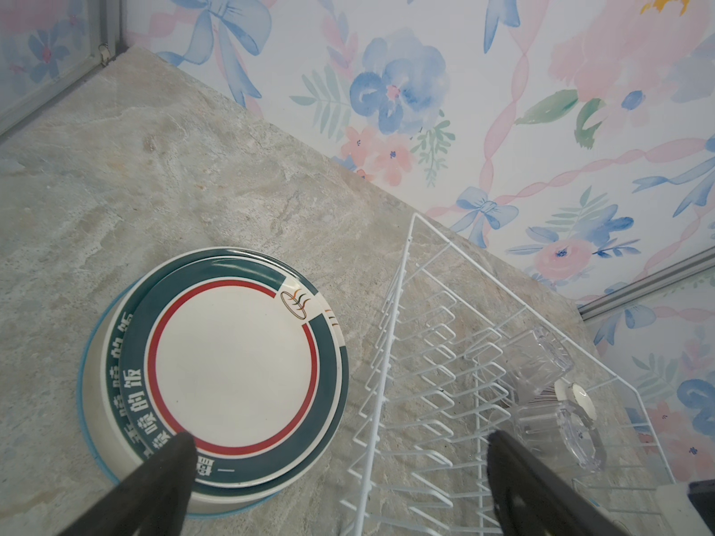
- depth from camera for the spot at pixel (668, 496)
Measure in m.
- Roughly 0.225 m.
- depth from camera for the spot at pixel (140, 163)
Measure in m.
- Roughly 0.327 m.
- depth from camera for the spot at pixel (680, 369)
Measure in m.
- Roughly 0.716 m.
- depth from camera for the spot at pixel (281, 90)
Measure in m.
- Roughly 0.486 m.
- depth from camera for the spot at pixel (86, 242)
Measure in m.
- Roughly 0.257 m.
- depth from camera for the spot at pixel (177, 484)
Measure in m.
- Roughly 0.078 m.
